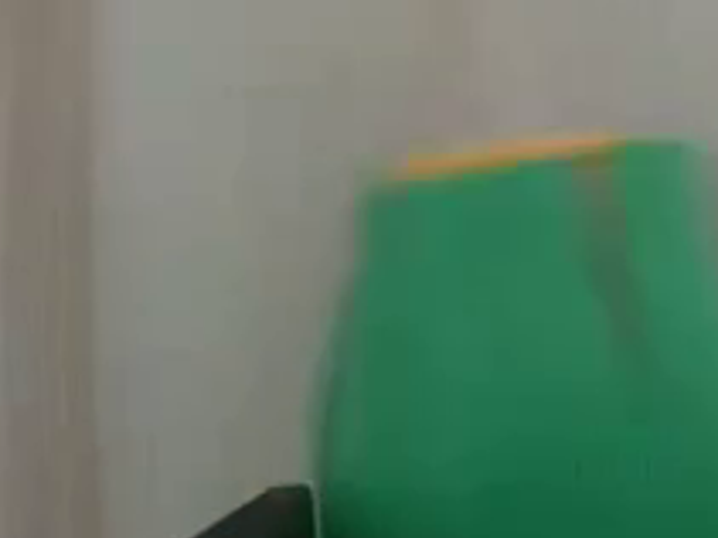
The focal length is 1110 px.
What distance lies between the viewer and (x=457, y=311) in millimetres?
121

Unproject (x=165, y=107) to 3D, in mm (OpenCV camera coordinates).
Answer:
(-26, -22, 154)

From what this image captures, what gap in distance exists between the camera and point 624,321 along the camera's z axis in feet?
0.388

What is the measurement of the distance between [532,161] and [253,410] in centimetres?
5.1

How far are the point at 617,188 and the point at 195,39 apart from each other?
64mm

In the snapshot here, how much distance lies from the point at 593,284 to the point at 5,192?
8.5 cm

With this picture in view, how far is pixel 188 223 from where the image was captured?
0.151 m

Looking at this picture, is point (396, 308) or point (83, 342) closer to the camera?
point (396, 308)

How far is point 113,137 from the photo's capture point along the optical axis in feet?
0.510

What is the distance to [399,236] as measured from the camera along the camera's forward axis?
128 millimetres

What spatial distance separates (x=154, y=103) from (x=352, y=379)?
0.168ft

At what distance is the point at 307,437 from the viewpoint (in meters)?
0.144

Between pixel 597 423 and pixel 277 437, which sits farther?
pixel 277 437

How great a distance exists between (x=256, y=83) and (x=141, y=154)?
19mm

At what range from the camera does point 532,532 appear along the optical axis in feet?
0.376

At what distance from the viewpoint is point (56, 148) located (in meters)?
0.158

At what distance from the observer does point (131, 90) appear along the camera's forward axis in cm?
15.5

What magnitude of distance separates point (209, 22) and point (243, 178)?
0.022 meters

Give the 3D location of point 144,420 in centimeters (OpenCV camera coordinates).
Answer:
(-2.8, 2.0, 15.0)

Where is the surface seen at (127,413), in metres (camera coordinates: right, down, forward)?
(-0.031, 0.020, 0.151)
